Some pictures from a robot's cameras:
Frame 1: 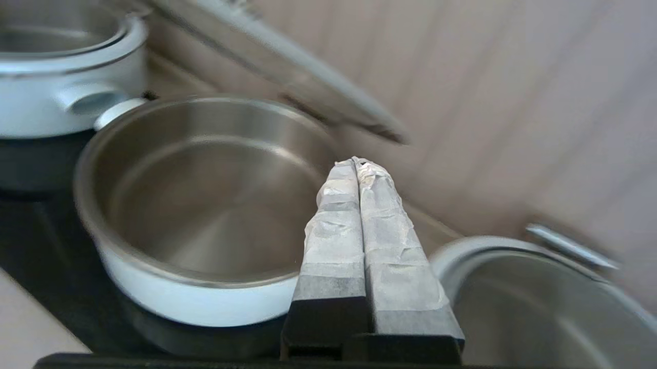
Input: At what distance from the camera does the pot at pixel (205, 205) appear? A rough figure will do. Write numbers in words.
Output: Forty-seven centimetres.
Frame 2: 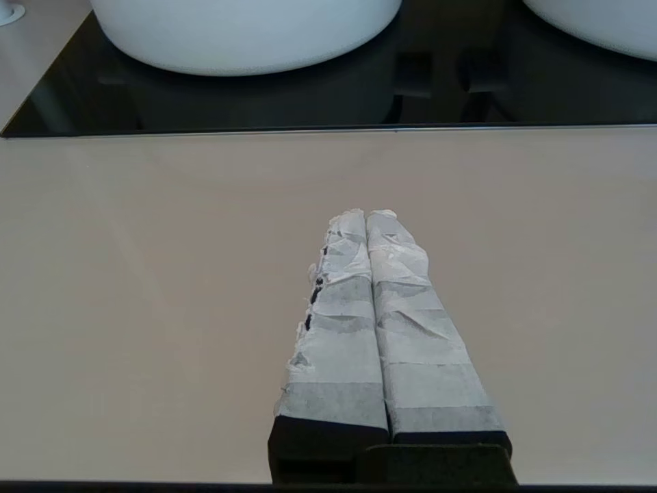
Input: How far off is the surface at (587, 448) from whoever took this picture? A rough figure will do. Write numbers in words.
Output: Eighteen centimetres.
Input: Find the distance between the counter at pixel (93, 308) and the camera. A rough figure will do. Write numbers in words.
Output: Twenty-four centimetres.
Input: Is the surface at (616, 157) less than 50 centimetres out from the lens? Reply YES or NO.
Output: YES.
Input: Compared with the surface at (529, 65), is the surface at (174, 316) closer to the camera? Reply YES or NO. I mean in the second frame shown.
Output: YES.
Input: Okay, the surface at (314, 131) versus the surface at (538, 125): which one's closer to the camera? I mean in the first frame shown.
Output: The surface at (538, 125).
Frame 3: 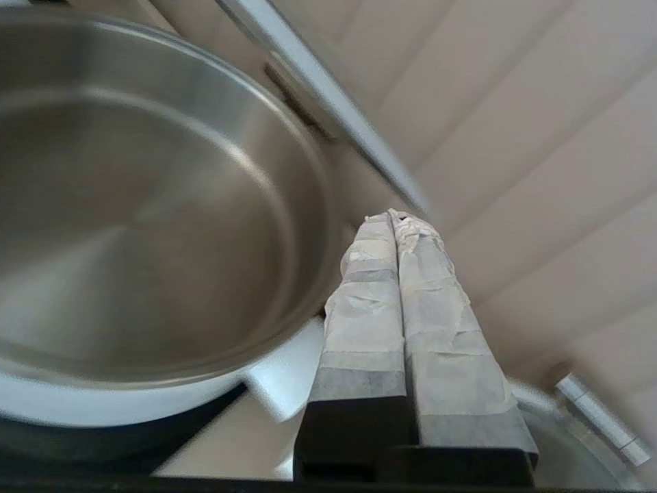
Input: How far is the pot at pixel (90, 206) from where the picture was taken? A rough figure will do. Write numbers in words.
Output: Thirty-nine centimetres.
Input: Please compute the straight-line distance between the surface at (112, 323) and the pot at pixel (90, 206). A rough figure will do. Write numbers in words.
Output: Eleven centimetres.
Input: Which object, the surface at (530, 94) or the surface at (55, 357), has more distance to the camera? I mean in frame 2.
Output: The surface at (530, 94).
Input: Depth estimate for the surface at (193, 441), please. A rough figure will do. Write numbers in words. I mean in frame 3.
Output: Thirty-four centimetres.
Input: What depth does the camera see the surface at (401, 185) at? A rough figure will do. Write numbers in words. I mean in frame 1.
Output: Fifty-six centimetres.
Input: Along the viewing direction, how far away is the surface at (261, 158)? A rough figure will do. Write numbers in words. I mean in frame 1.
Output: Fifty-four centimetres.
